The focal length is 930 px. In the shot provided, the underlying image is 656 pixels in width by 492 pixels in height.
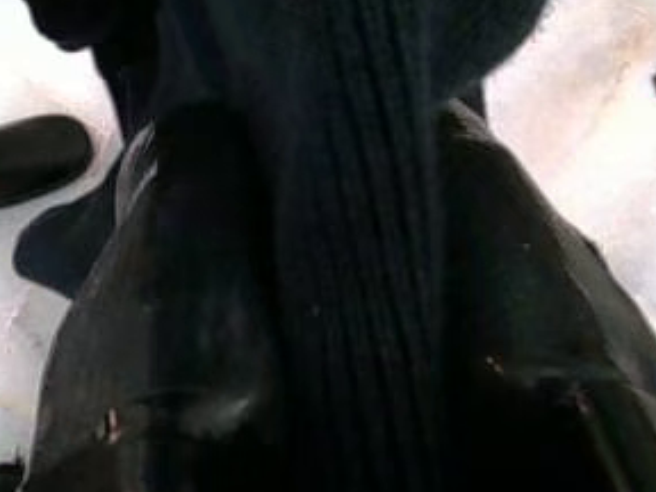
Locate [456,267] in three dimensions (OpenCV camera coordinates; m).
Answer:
(0.009, 0.001, 0.064)

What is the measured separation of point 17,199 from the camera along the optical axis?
0.747 metres

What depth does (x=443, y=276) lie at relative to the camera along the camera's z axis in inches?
2.47

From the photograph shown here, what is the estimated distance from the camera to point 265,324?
60 millimetres

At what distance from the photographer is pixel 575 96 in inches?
32.90

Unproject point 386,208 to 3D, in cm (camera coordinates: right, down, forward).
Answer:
(0.4, -0.3, 6.0)

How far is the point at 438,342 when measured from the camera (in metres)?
0.062

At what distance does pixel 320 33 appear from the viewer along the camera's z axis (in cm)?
6.0

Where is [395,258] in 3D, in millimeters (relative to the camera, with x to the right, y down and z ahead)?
(4, 1, 61)

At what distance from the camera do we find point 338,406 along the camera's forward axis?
0.199 feet

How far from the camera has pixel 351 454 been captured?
6.1 cm

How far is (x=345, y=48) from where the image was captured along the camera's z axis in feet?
0.195
